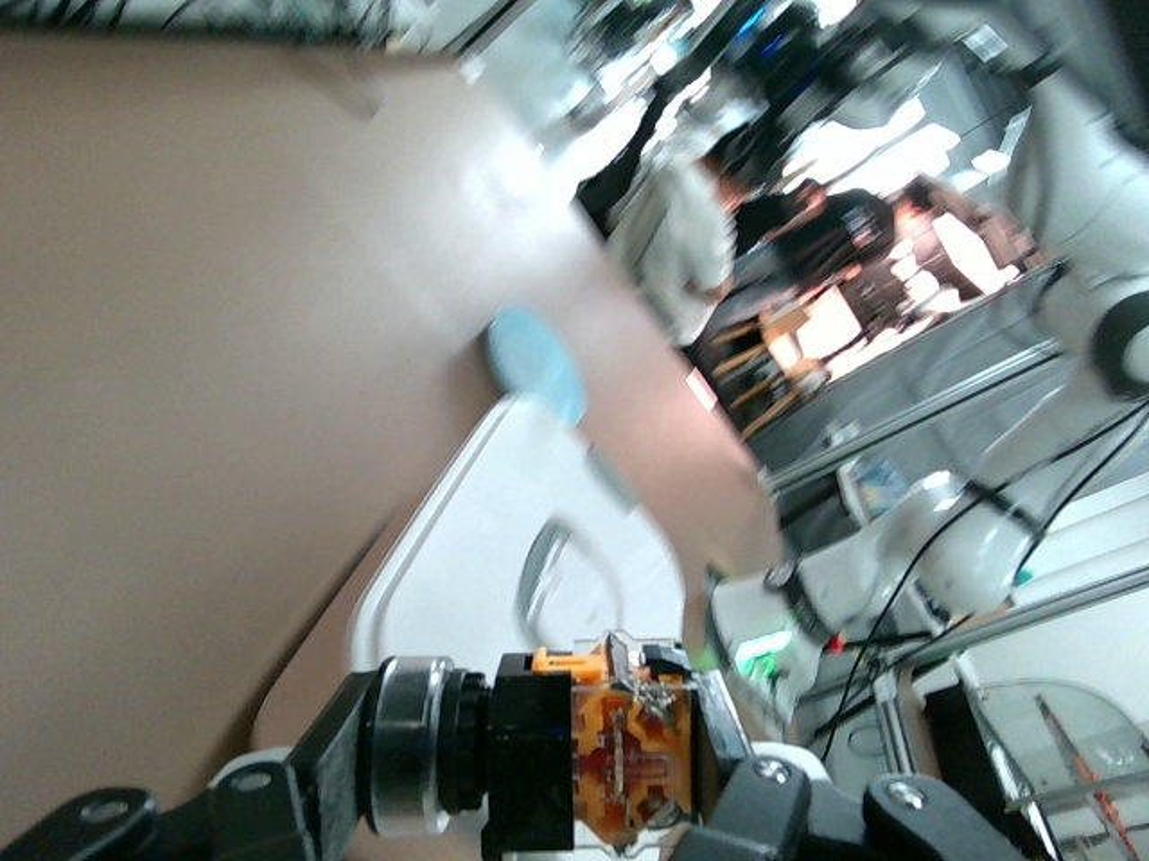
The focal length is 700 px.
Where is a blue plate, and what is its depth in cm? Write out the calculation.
Pixel: (532, 363)
Endpoints: (496, 317), (576, 423)
Span in the image = sqrt((576 - 496)^2 + (423 - 317)^2) = 133 px
Physical span ≈ 17.7 cm
Distance from the camera = focal length * physical span / span in the image = 700 * 17.7 / 133 = 93.2 cm
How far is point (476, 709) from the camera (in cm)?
13.6
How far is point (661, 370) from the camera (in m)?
1.480
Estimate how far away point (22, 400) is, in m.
0.407
